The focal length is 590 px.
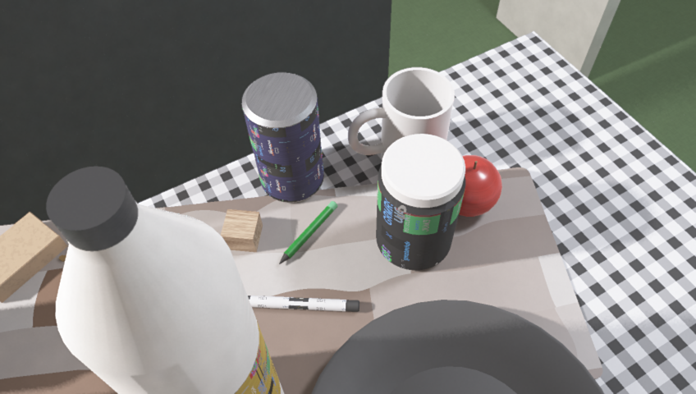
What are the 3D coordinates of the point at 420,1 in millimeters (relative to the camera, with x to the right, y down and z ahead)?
(237, -639, 1935)

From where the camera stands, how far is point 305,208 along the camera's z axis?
59.7 centimetres

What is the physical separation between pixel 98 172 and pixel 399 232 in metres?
0.30

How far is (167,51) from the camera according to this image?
904 millimetres

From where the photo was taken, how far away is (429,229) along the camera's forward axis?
1.606ft

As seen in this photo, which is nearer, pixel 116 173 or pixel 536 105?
pixel 116 173

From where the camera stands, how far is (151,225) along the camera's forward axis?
253 mm

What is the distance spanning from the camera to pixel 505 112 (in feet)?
2.19

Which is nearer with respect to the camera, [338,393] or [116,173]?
[116,173]

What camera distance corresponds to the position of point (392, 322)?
50.4 centimetres

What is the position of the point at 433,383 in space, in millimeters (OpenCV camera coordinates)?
(71, 154, 491)

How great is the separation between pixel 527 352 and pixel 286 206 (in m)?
0.27

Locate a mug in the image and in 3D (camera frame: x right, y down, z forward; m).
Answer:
[410, 100], at (0.065, -0.099, 0.611)

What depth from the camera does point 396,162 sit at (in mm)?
477

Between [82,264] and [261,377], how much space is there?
165mm

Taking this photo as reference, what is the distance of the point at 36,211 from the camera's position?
3.297ft

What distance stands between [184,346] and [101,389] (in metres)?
0.28

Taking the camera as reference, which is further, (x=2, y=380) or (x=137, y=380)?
(x=2, y=380)

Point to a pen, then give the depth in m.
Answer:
(309,231), 0.572 m
